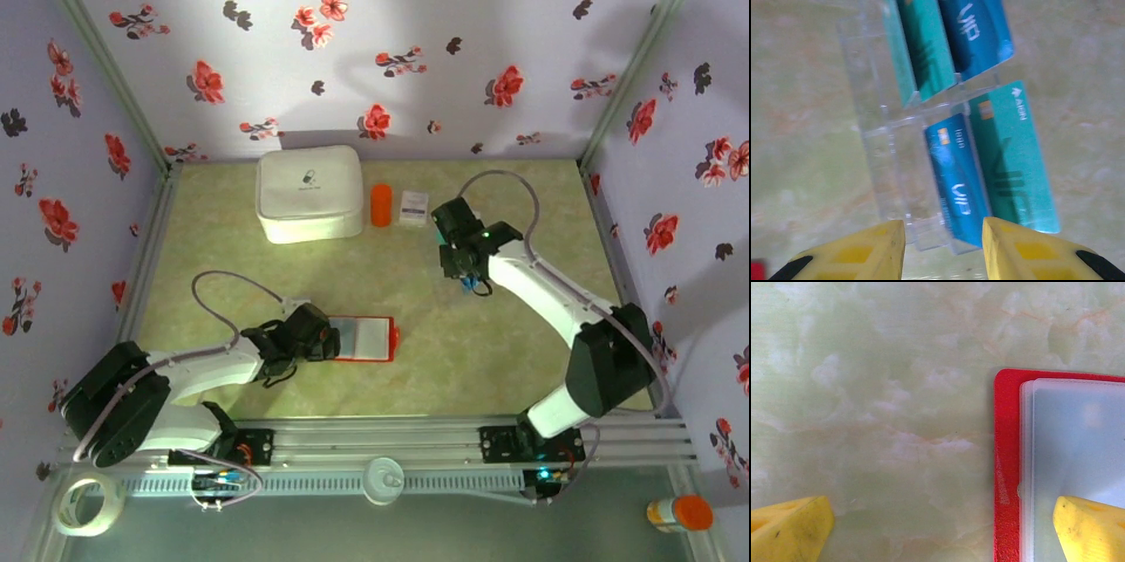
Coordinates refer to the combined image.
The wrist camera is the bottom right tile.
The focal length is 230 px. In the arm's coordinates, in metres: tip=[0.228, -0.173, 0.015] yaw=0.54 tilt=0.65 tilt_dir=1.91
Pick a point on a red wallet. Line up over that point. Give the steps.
Red wallet: pixel (1008, 457)
Spot straight below the gripper: (938, 491)
Offset right in the image ~ 0.032 m
Offset up in the image ~ 0.015 m
Image right, in the arm's axes = (cos(yaw), sin(yaw)) = (cos(0.54), sin(0.54)) = (0.858, 0.514)
Image up, in the arm's axes = (-sin(yaw), cos(yaw)) = (-0.514, 0.858)
Move = offset right * image right + offset up * image up = 0.032 * (0.858, 0.514) + 0.015 * (-0.514, 0.858) = (0.020, 0.029) m
Target = tip + move = (0.228, -0.173) + (0.020, 0.029) = (0.248, -0.144) m
Length of the move = sqrt(0.020**2 + 0.029**2) = 0.035 m
Lined up already (within 0.02 m)? 0.035 >= 0.02, so no
